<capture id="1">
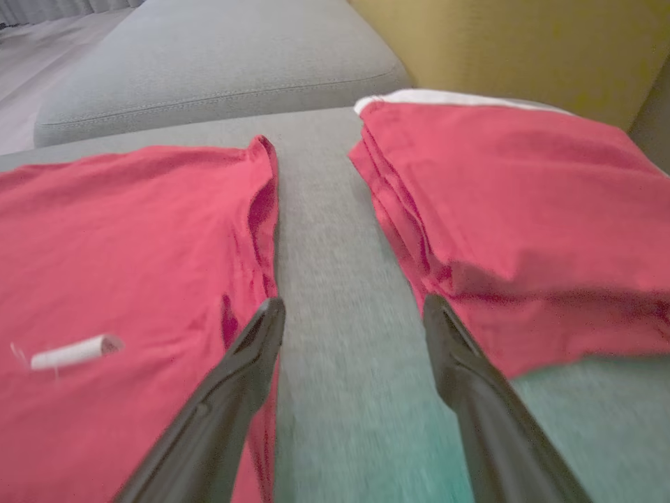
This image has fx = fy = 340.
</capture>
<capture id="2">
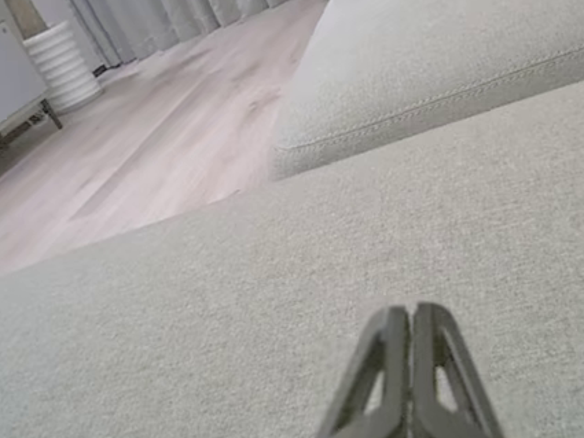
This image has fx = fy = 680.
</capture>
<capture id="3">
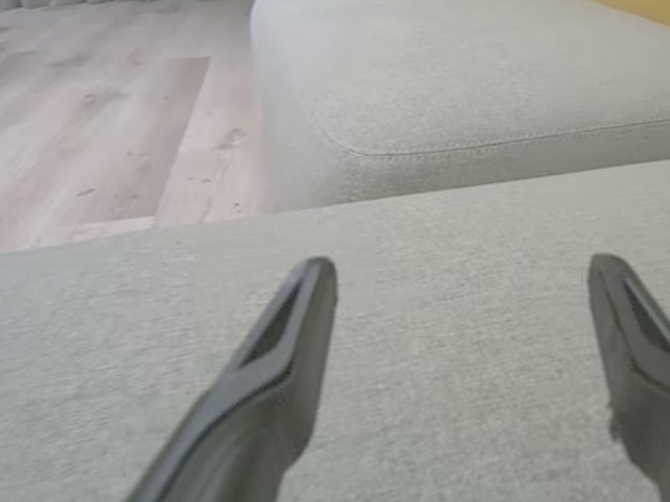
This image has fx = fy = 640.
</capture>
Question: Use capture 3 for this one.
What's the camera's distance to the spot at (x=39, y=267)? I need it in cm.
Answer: About 33.0 centimetres.

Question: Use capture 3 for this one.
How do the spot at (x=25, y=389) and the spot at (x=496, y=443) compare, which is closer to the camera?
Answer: The spot at (x=496, y=443).

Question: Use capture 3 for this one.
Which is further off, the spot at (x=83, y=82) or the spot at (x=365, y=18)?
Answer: The spot at (x=83, y=82).

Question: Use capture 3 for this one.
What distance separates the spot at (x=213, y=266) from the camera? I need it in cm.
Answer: About 30.3 centimetres.

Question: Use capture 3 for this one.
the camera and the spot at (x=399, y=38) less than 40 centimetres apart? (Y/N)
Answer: N.

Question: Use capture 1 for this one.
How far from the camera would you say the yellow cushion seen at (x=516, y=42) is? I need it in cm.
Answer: About 40.4 centimetres.

